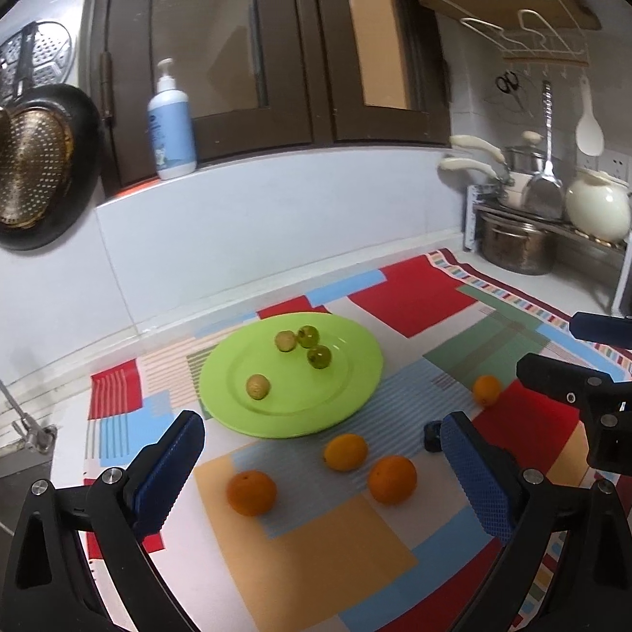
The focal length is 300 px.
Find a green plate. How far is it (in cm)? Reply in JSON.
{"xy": [307, 400], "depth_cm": 31.4}
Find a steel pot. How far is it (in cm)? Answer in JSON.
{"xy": [518, 246], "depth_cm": 50.9}
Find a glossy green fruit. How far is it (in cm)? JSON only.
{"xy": [319, 356], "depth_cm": 34.3}
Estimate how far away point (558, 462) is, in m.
0.200
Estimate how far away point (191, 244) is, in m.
0.382
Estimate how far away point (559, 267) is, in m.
0.561
